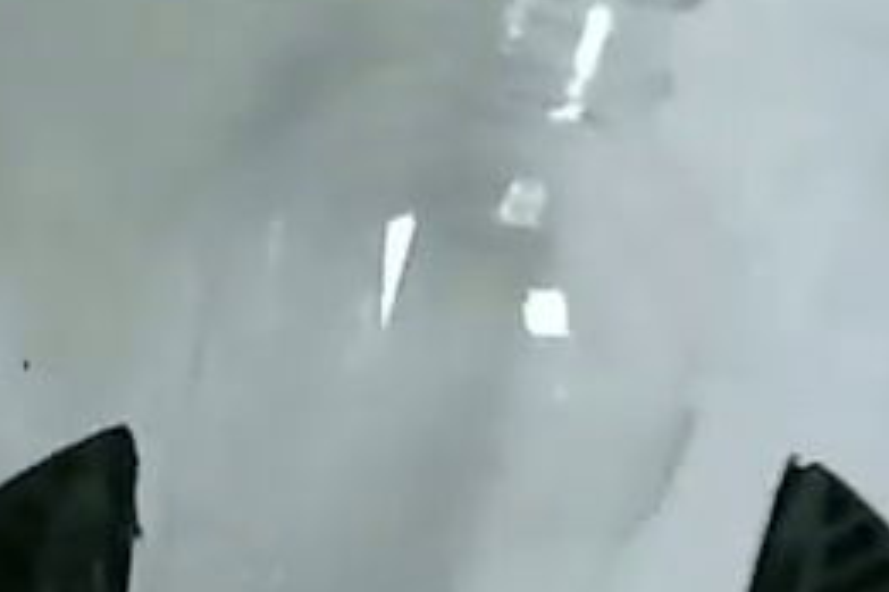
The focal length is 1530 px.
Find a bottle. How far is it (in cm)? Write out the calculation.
Position in the image: (427, 423)
Edges: (156, 438), (600, 580)
Span in the image = √((600 − 156)² + (580 − 438)²) = 466 px
Real span ≈ 4.7 cm
Distance from the camera = focal length × real span ÷ span in the image = 1530 × 4.7 ÷ 466 = 15.4 cm
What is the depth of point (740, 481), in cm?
15.1
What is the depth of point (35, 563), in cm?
11.9
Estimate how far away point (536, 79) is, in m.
0.136
